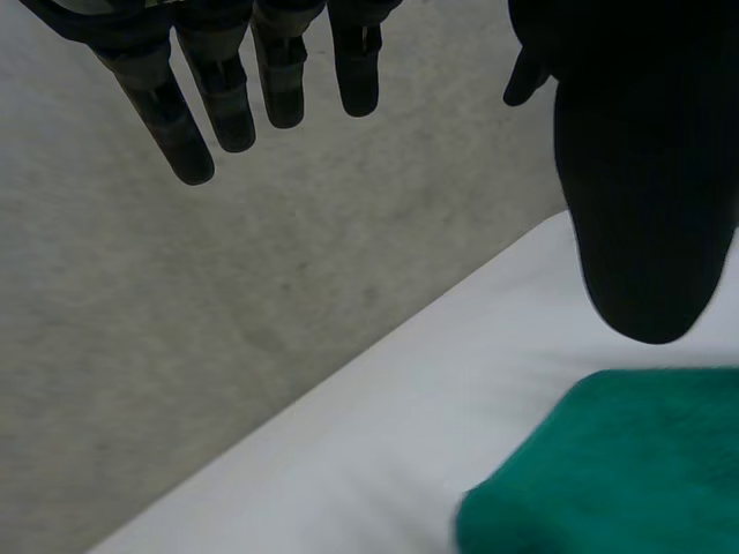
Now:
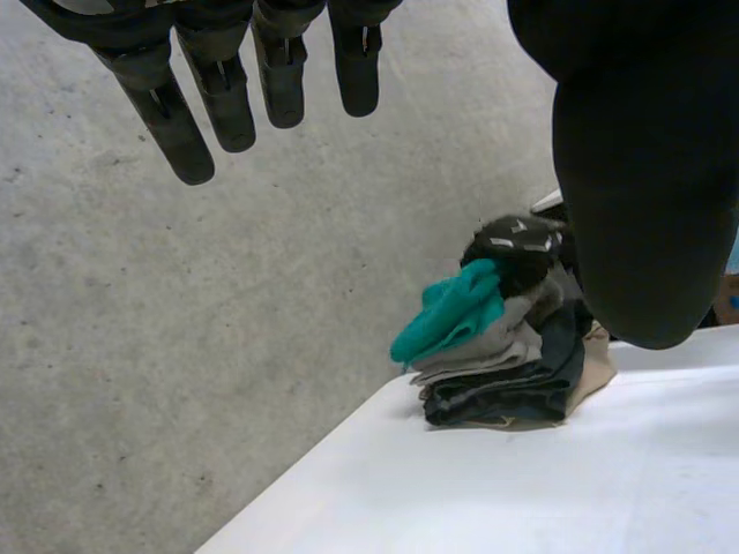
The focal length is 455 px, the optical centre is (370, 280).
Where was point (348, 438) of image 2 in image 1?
[506, 263]
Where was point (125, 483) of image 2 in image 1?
[306, 287]
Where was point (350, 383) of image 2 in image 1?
[507, 217]
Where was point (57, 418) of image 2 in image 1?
[247, 228]
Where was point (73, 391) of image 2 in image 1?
[257, 206]
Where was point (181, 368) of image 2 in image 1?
[344, 191]
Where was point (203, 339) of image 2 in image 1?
[362, 165]
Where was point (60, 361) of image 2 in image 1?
[244, 179]
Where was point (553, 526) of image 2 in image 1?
out of view
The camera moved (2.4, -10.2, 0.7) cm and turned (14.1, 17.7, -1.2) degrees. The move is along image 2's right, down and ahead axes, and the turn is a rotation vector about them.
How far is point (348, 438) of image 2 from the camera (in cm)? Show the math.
Match in image 1: (506, 263)
Lens distortion: small
Without the rotation = (506, 263) rotated by (-14.1, -17.7, 1.2) degrees = (361, 377)
Disparity in y = 377 - 438 = -61 px
Pixels from centre = 377 - 280 = 97 px
Depth = (focal length * move down - pixels from centre * move ahead) / disparity = (455 * (-10.2) - 97 * 0.7) / (-61) = (-4641 - 67.9) / (-61) = -4708.9 / (-61) = 77.2 cm
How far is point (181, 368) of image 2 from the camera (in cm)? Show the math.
Match in image 1: (344, 191)
Lens distortion: small
Without the rotation = (344, 191) rotated by (-14.1, -17.7, 1.2) degrees = (198, 301)
Disparity in y = 301 - 368 = -67 px
Pixels from centre = 301 - 280 = 21 px
Depth = (focal length * move down - pixels from centre * move ahead) / disparity = (455 * (-10.2) - 21 * 0.7) / (-67) = (-4641 - 14.7) / (-67) = -4655.7 / (-67) = 69.5 cm
